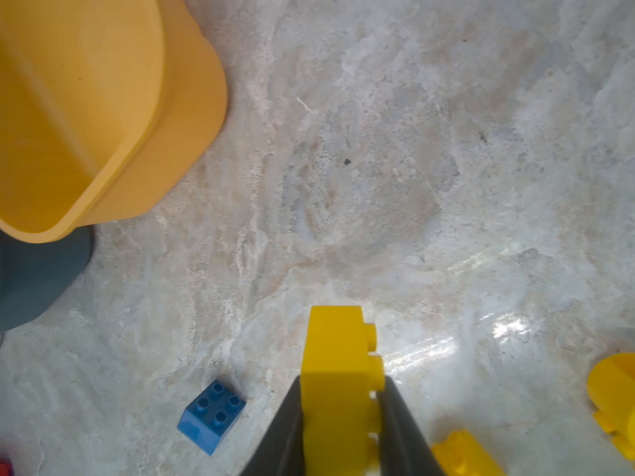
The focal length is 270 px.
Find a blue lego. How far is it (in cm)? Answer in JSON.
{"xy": [210, 413], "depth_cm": 19.4}
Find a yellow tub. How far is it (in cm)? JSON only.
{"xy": [105, 78], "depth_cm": 19.8}
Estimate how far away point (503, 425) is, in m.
0.168
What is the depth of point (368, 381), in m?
0.075
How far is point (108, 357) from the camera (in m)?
0.244
